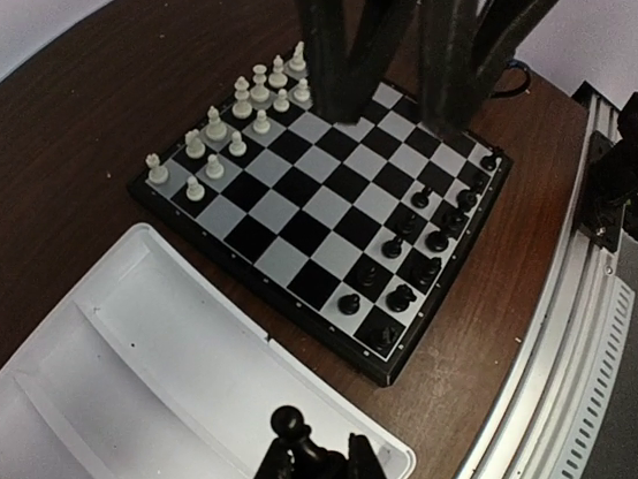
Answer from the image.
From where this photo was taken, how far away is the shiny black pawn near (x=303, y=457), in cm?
8.2 cm

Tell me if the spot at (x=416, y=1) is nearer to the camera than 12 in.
yep

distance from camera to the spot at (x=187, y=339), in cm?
28.2 cm

